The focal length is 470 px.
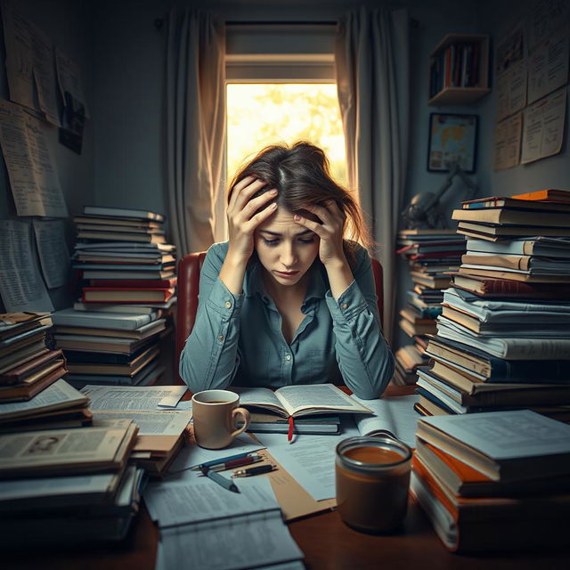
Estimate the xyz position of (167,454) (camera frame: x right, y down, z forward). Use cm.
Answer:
(-18, 26, 72)

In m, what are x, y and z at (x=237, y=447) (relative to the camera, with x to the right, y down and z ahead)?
(-0.08, 0.28, 0.83)

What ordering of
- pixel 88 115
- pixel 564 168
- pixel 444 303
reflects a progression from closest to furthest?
pixel 444 303
pixel 564 168
pixel 88 115

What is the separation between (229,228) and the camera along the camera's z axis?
1.28 meters

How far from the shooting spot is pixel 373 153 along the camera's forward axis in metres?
2.32

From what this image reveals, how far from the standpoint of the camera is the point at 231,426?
32.3 inches

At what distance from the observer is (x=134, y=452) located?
27.5 inches

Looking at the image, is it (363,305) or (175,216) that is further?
(175,216)

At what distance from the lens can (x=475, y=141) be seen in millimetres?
2361

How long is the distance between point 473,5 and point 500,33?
33 centimetres

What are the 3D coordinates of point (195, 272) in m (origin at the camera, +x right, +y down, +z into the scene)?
(-0.31, -0.04, 1.64)

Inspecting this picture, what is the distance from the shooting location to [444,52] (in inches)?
87.6

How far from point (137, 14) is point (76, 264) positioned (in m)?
1.36

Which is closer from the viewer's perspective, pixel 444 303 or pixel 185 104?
pixel 444 303

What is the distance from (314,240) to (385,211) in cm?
113

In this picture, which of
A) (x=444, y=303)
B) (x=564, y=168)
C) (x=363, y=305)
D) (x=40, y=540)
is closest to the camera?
(x=40, y=540)

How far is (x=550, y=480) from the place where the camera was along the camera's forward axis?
0.60 metres

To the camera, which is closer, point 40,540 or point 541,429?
point 40,540

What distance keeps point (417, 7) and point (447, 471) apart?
2403 millimetres

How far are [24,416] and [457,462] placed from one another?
0.61 meters

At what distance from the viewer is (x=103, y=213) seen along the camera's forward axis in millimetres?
1750

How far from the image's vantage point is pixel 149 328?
5.67 feet

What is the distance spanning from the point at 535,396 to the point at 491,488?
284 mm
